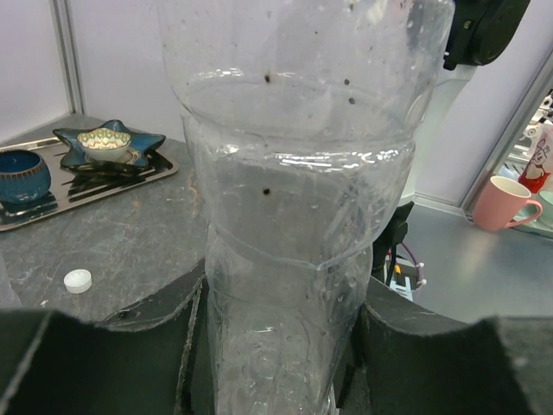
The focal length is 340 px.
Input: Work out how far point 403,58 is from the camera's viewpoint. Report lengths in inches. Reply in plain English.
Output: In camera coordinates, point 403,58 has a depth of 2.7 in.
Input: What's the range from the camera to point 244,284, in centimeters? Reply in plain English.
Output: The z-distance from the camera to point 244,284 is 8.9 cm.
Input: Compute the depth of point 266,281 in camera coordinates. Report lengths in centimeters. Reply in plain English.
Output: The distance between the lens and point 266,281 is 8.6 cm.
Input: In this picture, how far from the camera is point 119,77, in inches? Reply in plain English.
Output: Point 119,77 appears at a camera distance of 32.2 in.
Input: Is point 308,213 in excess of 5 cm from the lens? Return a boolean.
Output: True
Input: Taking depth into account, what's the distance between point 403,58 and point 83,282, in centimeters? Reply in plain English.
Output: Point 403,58 and point 83,282 sit about 48.2 cm from each other.
